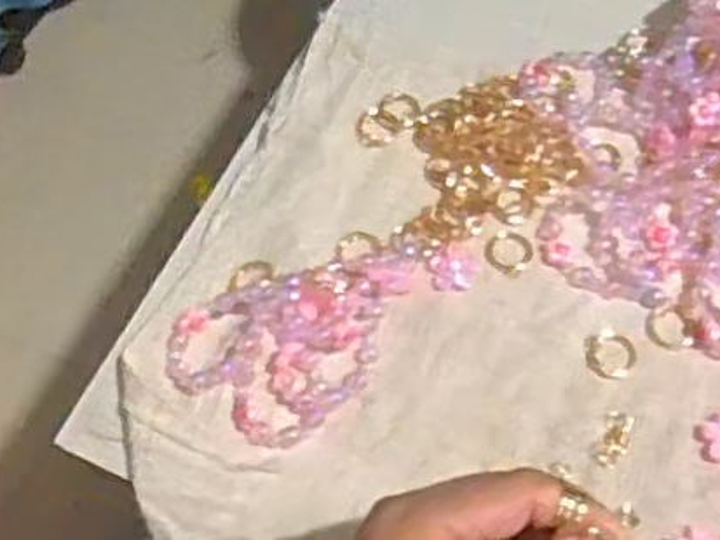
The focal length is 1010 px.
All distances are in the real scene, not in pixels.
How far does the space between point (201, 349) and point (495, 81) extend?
8.31 inches

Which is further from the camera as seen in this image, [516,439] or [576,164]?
[576,164]

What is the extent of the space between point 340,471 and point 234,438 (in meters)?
0.051

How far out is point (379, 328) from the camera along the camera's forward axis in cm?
48.4

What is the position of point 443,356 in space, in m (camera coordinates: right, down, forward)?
(0.040, 0.041, 0.481)

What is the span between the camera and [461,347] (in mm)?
483

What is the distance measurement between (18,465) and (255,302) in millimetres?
614

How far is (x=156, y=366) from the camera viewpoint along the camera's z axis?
485 millimetres

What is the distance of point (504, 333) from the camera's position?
0.486 m

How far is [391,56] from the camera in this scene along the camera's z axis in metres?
0.558

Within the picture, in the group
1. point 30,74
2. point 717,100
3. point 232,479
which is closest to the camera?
point 232,479

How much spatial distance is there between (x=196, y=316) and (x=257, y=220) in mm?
59

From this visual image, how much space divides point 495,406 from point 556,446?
33 millimetres

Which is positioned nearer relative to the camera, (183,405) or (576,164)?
(183,405)

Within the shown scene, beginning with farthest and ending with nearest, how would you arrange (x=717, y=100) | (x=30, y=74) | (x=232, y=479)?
(x=30, y=74), (x=717, y=100), (x=232, y=479)

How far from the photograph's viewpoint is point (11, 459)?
100.7 centimetres

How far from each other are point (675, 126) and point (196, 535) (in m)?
0.306

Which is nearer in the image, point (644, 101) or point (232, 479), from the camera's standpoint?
point (232, 479)

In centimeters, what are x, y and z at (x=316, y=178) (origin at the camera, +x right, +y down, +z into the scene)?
(-2.2, -4.7, 52.4)

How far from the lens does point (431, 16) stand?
573mm

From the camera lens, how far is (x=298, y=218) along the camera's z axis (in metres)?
0.513

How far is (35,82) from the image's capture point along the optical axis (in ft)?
4.301

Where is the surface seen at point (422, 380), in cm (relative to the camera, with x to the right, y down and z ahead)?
(3.0, 5.2, 47.7)
